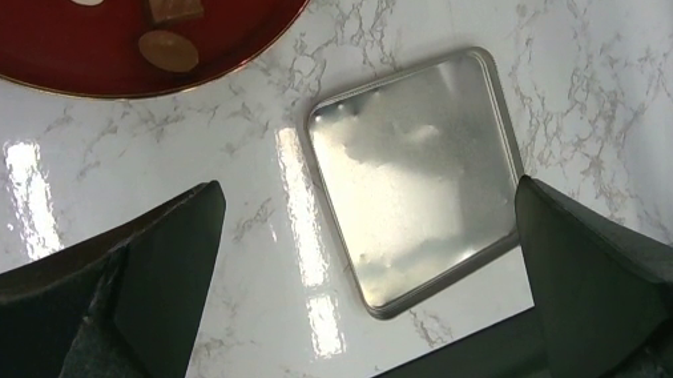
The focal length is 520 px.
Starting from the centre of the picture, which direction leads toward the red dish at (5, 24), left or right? left
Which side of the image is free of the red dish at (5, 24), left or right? right
